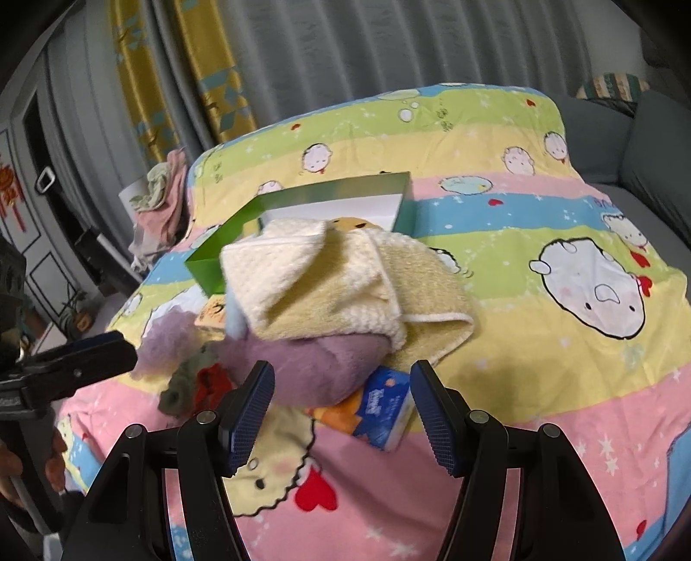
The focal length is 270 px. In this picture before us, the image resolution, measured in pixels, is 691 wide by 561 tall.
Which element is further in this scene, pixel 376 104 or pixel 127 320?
pixel 376 104

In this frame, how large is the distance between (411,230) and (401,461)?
258 millimetres

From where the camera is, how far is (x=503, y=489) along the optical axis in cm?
4.2

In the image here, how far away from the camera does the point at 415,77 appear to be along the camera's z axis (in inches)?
27.09

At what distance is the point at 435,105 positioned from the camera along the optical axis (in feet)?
1.495

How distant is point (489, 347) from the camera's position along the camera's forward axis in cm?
18.6

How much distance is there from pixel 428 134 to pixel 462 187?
17.1 centimetres

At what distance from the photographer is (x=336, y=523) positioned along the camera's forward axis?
0.118m

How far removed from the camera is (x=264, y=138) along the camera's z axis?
1.829 ft

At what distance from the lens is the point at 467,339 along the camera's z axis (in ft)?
0.652

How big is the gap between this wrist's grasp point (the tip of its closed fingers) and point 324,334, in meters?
0.029

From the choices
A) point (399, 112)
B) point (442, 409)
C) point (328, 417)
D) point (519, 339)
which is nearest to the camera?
point (442, 409)

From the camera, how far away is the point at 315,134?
523 millimetres

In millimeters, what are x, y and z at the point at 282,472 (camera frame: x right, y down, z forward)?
(-40, 117, 145)

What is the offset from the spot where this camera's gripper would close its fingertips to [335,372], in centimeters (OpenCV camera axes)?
(-0.5, 0.7, 1.7)

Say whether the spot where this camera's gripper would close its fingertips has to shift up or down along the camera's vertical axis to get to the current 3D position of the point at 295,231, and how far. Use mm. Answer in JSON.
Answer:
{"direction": "up", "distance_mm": 78}

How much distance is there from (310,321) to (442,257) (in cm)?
20.0

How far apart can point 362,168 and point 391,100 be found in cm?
19.6

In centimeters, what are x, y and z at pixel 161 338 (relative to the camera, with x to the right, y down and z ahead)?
(-21.3, 5.1, 25.8)

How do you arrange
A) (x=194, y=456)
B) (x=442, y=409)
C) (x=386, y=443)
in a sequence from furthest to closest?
1. (x=386, y=443)
2. (x=442, y=409)
3. (x=194, y=456)

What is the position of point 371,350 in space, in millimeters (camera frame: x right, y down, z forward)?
(17, 33, 156)

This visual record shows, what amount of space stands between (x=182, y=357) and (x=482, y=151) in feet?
2.057

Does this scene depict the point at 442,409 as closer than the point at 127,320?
Yes

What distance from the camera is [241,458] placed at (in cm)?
6.9

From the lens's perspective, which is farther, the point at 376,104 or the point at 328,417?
the point at 376,104

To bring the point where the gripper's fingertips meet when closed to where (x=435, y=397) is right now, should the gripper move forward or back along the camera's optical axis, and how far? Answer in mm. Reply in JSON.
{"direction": "back", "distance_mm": 45}

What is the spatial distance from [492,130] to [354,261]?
519 millimetres
